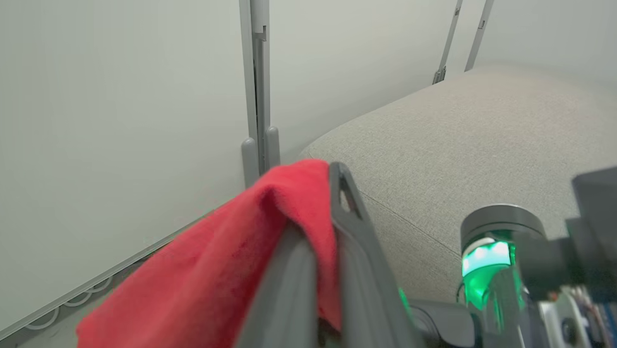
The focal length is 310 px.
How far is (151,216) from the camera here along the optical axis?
685 mm

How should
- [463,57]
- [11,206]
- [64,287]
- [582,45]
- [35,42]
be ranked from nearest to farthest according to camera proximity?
1. [35,42]
2. [11,206]
3. [64,287]
4. [582,45]
5. [463,57]

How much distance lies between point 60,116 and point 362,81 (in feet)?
2.711

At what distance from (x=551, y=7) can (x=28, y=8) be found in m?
1.449

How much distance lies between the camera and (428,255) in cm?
40.7

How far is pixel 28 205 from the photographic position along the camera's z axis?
50.8 centimetres

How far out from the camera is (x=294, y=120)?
34.90 inches

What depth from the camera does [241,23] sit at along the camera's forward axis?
0.625 m

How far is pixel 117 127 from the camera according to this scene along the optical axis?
55.1cm

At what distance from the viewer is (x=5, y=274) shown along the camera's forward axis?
1.739 ft

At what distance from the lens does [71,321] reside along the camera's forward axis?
664 millimetres

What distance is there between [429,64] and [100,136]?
51.55 inches

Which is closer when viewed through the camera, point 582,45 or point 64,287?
point 64,287

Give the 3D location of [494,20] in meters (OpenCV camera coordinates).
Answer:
(0.789, -0.652, 1.196)

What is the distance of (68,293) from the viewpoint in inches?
24.74

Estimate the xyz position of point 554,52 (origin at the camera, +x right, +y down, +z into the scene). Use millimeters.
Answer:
(932, -458, 1049)

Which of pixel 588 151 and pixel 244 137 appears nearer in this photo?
pixel 588 151

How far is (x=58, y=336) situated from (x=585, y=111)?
50.00 inches

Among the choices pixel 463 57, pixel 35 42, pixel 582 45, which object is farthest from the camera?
pixel 463 57

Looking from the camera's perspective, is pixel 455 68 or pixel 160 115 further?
pixel 455 68

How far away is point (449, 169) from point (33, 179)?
2.143 feet

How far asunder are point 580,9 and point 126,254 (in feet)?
5.046

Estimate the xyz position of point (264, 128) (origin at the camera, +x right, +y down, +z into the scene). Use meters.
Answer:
(-0.114, -0.121, 0.816)
